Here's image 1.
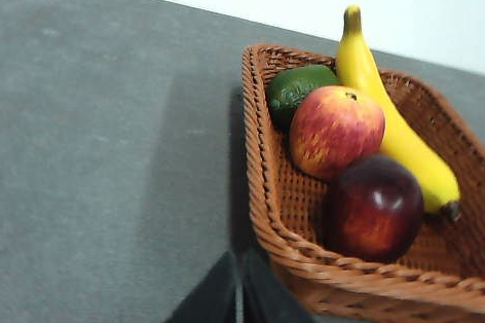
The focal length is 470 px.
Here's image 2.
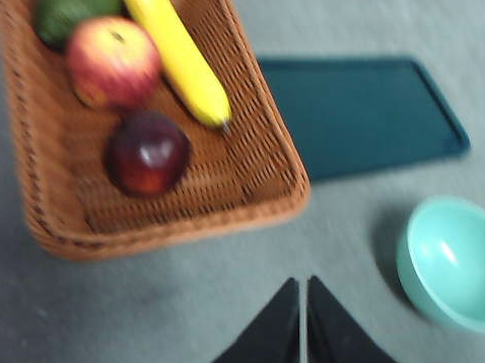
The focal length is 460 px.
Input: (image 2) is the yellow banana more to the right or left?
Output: Left
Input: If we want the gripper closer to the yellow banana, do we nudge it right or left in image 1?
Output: Right
